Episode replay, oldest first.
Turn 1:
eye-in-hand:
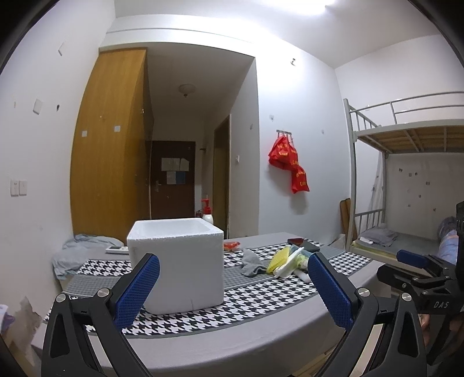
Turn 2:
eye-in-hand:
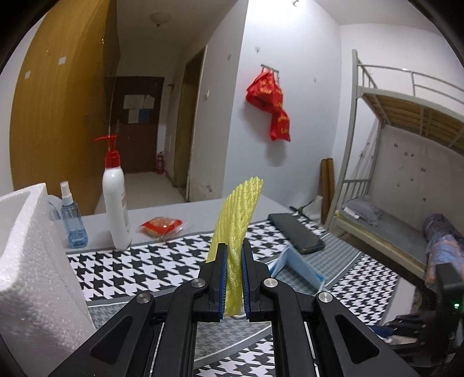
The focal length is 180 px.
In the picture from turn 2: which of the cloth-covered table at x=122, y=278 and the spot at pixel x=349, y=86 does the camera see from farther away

spot at pixel x=349, y=86

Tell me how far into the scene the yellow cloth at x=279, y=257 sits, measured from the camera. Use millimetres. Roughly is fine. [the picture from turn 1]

513

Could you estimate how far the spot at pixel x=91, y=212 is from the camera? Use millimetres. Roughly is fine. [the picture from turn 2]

1572

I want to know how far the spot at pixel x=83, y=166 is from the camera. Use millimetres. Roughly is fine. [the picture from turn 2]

1305

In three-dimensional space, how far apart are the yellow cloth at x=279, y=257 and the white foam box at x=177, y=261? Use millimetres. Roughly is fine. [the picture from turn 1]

329

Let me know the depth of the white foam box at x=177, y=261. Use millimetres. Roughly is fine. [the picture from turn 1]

294

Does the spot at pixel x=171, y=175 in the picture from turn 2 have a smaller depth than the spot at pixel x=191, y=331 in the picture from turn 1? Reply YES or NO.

NO.

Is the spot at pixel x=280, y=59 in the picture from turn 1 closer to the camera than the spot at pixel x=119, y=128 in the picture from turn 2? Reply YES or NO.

YES.

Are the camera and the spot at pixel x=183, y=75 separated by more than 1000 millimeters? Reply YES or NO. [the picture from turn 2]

YES.

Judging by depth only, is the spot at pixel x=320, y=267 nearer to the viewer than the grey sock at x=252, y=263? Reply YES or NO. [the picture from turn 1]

YES.

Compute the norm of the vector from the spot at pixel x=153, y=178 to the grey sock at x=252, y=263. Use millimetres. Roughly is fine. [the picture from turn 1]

3806

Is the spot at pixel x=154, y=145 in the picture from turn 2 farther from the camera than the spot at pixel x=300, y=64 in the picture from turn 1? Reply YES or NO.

YES.

